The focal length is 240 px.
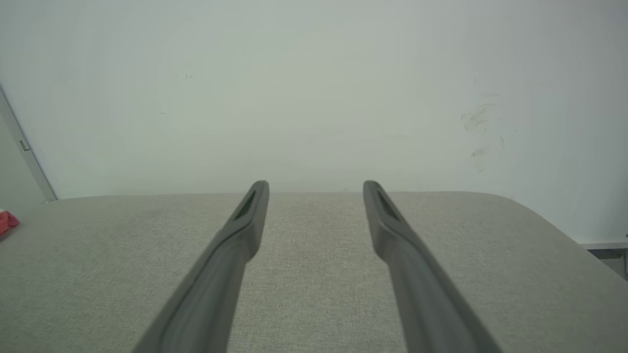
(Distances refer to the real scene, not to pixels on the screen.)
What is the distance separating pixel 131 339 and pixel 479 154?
0.769 metres

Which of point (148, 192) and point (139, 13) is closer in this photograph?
point (139, 13)

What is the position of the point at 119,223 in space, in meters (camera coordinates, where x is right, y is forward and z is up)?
(-0.351, 0.420, -0.088)

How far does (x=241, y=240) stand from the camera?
82 millimetres

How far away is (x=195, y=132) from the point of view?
67.9 cm

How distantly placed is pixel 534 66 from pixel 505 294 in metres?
0.568

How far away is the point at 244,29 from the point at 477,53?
0.550 metres

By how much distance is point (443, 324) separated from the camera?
54mm

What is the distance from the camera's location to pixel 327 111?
2.038 feet

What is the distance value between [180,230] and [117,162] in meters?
0.559

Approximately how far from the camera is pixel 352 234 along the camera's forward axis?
35.6 centimetres

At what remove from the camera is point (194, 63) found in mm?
608

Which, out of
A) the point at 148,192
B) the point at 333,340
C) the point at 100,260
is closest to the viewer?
the point at 333,340

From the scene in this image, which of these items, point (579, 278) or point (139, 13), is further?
point (139, 13)

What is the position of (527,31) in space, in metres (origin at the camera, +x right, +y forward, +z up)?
(0.479, 0.512, 0.323)

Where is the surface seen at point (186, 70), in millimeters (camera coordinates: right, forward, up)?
(-333, 616, 272)

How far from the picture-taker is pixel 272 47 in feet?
1.894

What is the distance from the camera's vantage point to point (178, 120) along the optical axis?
0.670 metres

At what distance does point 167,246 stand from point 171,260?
0.040m

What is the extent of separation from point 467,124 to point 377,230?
64.9 centimetres

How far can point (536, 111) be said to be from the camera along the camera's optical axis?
1.879ft

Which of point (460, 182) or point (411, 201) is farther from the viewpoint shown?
point (460, 182)

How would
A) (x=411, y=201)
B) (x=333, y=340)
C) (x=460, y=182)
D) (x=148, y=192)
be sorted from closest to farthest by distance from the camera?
(x=333, y=340)
(x=411, y=201)
(x=460, y=182)
(x=148, y=192)
